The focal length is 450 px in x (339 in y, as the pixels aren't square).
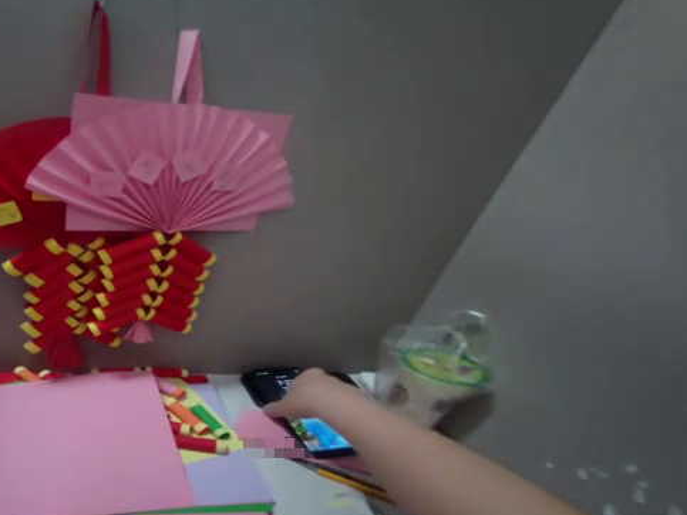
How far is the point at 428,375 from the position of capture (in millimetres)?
566

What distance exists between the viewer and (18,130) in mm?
314

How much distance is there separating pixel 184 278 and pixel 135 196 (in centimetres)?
13.2

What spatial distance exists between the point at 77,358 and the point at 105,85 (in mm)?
386

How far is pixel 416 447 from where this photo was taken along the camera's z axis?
38.0cm

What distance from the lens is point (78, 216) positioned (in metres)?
0.369

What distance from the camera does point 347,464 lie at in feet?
1.673

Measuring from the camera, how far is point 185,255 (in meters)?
0.458

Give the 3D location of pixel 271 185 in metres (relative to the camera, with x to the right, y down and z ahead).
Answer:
(-0.069, -0.098, 0.489)

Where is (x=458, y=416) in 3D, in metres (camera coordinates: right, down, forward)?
(0.129, 0.251, 0.617)

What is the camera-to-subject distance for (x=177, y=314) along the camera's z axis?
48.4 centimetres

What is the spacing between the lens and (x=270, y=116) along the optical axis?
45.9 centimetres

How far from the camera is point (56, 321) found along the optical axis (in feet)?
1.349

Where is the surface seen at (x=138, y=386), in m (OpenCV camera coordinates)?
(-0.218, 0.199, 0.473)

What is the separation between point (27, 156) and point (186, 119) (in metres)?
0.145
